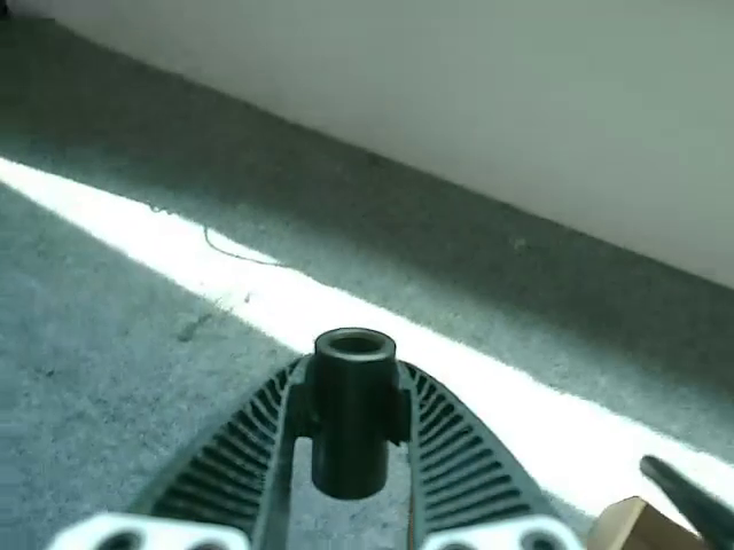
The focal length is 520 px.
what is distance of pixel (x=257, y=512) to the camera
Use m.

about 0.080 m

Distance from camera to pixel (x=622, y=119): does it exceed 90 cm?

no

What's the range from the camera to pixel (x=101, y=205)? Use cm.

about 45.4 cm

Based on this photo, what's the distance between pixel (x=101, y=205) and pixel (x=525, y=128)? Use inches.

about 14.3 in

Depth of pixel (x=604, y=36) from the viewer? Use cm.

about 31.3 cm

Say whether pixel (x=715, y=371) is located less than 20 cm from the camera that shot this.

no

